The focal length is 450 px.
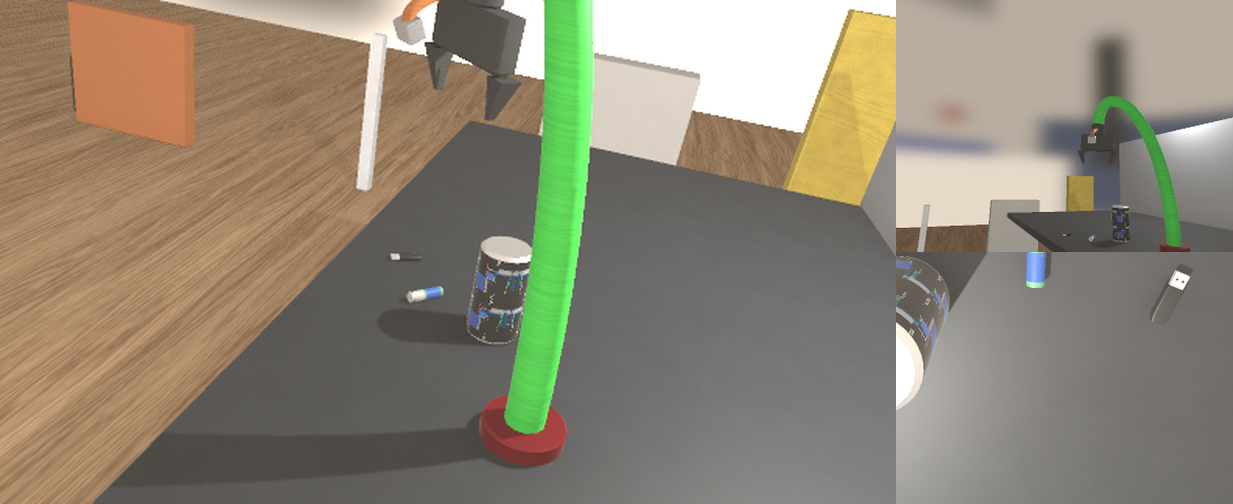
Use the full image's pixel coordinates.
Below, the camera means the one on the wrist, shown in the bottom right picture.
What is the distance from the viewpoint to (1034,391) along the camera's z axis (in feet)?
1.312

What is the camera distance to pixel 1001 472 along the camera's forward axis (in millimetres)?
441

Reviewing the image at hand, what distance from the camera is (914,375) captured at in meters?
0.246

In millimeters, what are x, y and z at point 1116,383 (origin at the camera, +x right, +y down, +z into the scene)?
(46, 5, 404)

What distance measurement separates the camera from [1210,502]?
1.592 feet

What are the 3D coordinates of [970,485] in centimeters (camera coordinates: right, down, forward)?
(-9.3, 10.6, 44.5)

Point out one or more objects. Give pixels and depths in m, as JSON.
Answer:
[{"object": "battery", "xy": [1036, 252], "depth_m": 0.326}, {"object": "plug", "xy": [1168, 298], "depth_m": 0.361}]

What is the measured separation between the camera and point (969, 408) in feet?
1.319

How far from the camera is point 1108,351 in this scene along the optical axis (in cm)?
38.8

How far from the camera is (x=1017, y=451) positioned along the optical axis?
0.430 metres

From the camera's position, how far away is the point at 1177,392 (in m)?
0.415
